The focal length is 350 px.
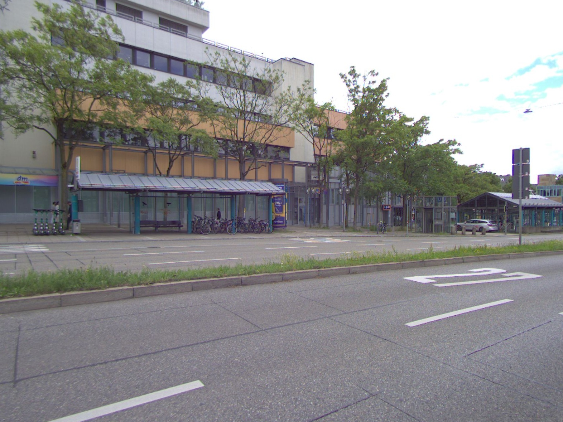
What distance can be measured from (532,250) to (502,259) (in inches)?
135

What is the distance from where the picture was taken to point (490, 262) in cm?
1086

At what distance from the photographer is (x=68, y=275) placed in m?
5.35

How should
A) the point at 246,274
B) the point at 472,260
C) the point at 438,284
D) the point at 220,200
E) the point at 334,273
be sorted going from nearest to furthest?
the point at 246,274, the point at 438,284, the point at 334,273, the point at 472,260, the point at 220,200

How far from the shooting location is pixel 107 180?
1904 cm

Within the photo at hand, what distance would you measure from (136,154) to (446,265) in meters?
27.1

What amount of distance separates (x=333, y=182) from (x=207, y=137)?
2407 cm

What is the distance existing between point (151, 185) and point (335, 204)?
1141 inches

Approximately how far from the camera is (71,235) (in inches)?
682

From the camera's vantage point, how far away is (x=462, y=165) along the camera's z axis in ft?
175

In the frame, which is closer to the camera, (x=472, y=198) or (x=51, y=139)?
(x=51, y=139)

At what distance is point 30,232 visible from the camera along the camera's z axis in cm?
1787

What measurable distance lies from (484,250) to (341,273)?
712cm

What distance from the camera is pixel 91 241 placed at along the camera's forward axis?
638 inches

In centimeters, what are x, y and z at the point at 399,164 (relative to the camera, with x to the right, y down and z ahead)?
(1307, -499, 3943)

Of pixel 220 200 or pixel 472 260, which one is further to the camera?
pixel 220 200

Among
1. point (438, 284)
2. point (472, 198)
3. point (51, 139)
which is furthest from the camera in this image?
point (472, 198)

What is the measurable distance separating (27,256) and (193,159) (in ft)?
77.7

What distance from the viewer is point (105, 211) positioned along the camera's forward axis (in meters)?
28.7

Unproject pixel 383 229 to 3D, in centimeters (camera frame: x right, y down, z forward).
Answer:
(906, 162, 3178)

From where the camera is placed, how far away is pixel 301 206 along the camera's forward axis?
4207 centimetres

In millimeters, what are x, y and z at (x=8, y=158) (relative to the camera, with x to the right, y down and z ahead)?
(-20855, -3890, 26429)

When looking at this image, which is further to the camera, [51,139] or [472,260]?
[51,139]
